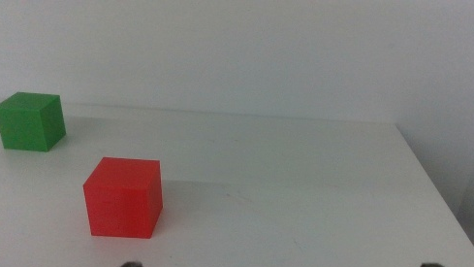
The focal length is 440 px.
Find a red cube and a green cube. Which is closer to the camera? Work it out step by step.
Red cube: at (124, 197), depth: about 35.9 cm
Green cube: at (29, 120), depth: about 48.9 cm
Depths: 35.9 < 48.9
Closer to the camera: red cube
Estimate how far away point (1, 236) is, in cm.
36.8
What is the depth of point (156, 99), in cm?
63.6
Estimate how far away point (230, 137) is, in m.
0.562
